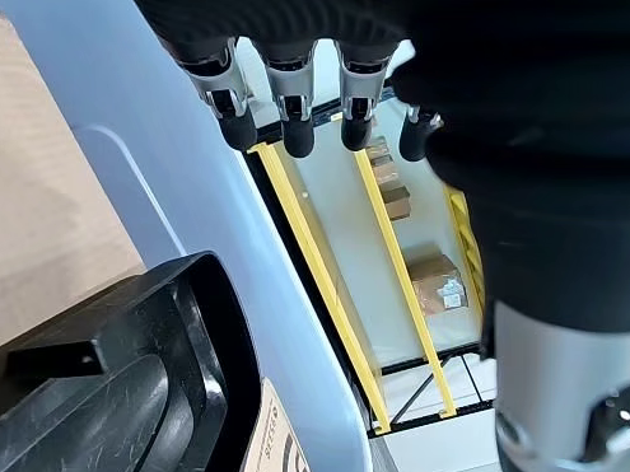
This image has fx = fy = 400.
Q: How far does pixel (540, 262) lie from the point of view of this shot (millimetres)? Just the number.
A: 62
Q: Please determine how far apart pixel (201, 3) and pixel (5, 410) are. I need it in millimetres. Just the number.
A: 133
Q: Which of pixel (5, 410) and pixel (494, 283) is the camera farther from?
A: pixel (5, 410)
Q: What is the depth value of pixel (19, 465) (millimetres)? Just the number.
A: 135
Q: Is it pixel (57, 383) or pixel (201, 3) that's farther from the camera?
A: pixel (57, 383)
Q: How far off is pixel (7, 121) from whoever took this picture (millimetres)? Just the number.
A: 161
